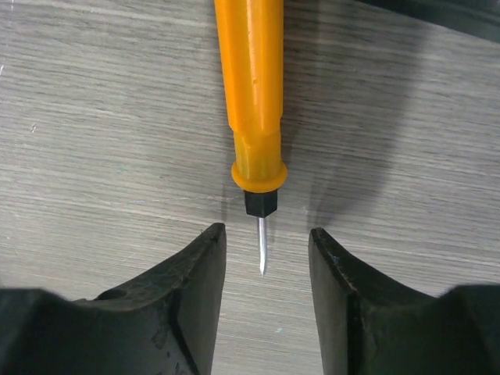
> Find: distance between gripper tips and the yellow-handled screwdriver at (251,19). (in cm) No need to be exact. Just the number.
9
